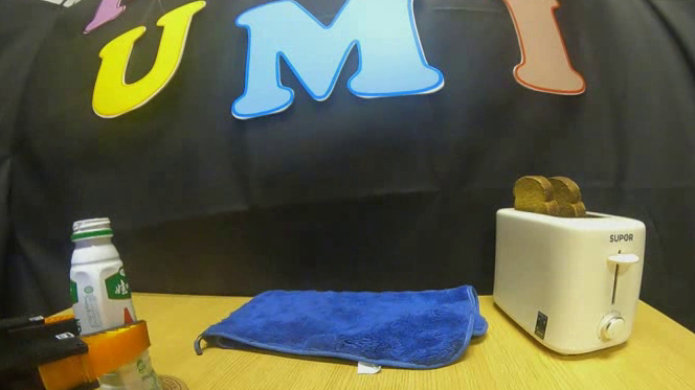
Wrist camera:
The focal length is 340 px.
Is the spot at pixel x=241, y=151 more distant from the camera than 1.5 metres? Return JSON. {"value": false}
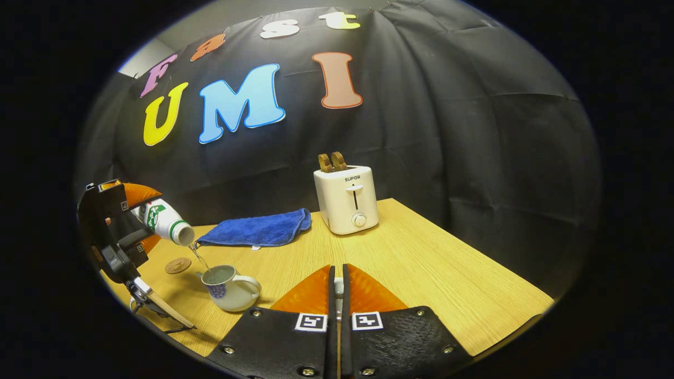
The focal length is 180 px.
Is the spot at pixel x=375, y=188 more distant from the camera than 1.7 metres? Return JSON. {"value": false}
